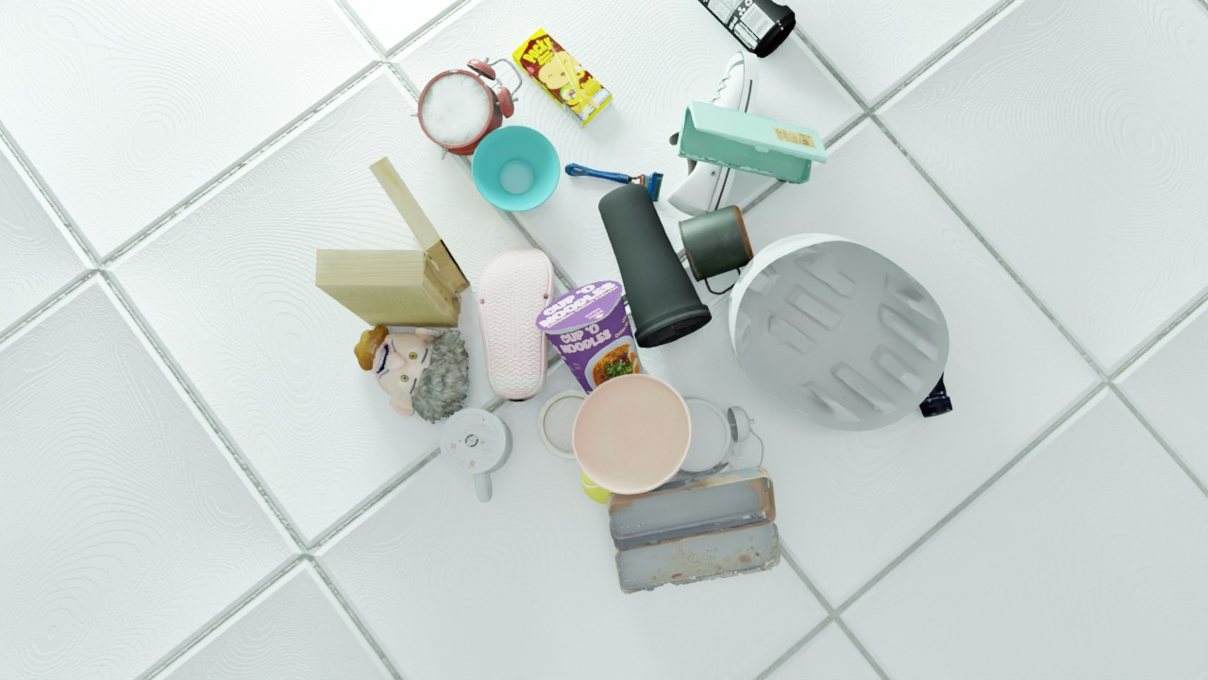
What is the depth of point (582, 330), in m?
1.069
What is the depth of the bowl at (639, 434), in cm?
109.1
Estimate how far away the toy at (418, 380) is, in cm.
116.3
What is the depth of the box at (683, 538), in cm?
112.4
